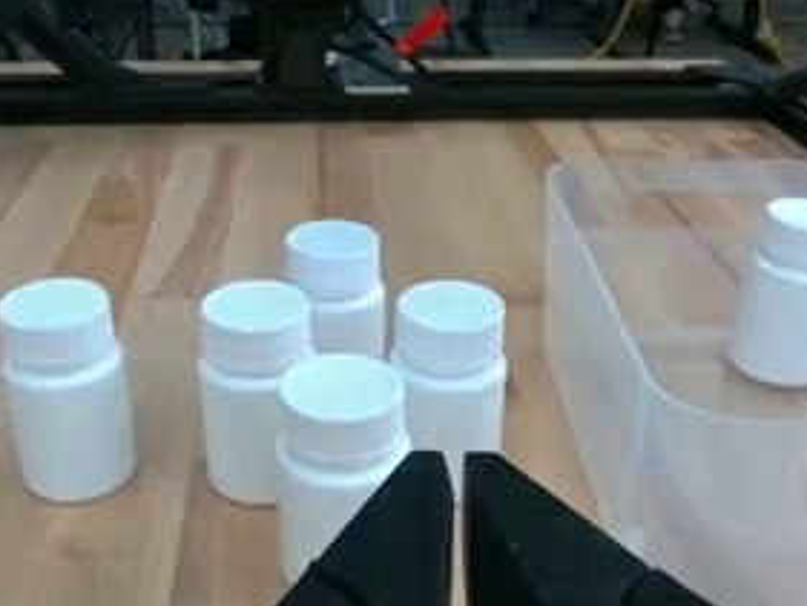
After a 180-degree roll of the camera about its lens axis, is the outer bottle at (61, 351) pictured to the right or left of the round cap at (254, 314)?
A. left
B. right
B
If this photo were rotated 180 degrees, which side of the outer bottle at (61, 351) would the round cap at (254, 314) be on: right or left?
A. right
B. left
B
